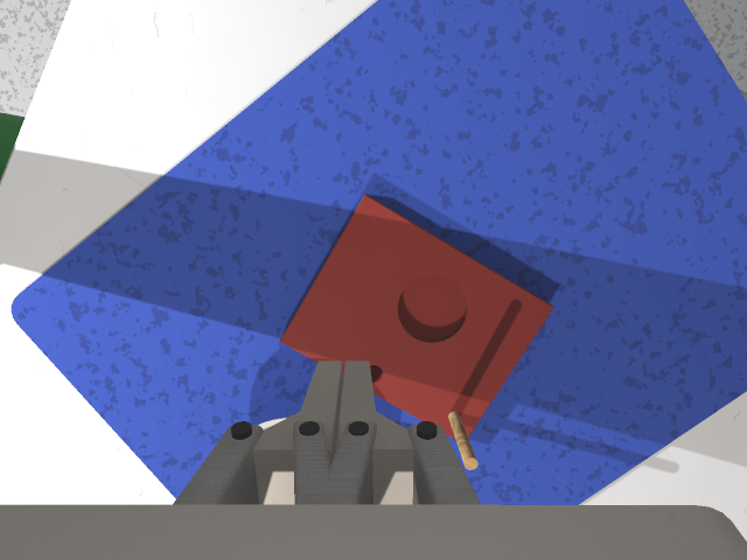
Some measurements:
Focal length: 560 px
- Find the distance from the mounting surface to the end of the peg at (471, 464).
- Roughly 2 in.
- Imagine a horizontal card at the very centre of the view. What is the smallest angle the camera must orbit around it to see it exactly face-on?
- Roughly 10°.
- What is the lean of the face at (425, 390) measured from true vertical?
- Roughly 90°.
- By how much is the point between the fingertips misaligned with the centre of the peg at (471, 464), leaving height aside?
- Roughly 3 in.
